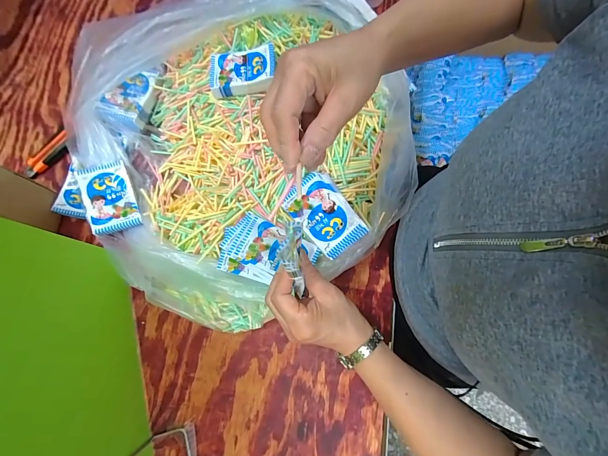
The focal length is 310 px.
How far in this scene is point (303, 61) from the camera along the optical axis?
0.713ft

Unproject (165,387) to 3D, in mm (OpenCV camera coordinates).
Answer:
(-205, 235, 458)

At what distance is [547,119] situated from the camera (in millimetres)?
211

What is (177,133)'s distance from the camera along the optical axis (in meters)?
0.53

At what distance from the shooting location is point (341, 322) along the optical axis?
0.32 m

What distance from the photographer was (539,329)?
19.2 cm

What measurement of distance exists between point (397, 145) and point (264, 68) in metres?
0.24

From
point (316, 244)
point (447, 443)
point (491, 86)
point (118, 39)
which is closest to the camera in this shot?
point (447, 443)

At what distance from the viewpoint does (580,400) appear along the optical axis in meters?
0.17

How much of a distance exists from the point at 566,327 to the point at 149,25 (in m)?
0.62

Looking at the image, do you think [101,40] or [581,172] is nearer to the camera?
[581,172]

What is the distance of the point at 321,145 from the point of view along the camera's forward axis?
24.1 cm

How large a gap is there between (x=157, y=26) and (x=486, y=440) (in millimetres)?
692

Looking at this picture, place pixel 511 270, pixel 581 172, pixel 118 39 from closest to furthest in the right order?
1. pixel 581 172
2. pixel 511 270
3. pixel 118 39

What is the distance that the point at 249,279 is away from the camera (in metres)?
0.43

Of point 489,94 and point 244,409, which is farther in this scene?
point 489,94

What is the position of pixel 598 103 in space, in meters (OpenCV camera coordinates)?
(0.180, -0.076, 0.190)

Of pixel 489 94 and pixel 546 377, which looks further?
pixel 489 94

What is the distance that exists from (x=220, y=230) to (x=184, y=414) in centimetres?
27.0

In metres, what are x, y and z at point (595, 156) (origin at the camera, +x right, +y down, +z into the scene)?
(0.166, -0.041, 0.177)

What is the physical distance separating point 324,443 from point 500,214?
0.40 meters

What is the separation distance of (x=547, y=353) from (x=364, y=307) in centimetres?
29.7

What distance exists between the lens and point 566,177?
0.19m
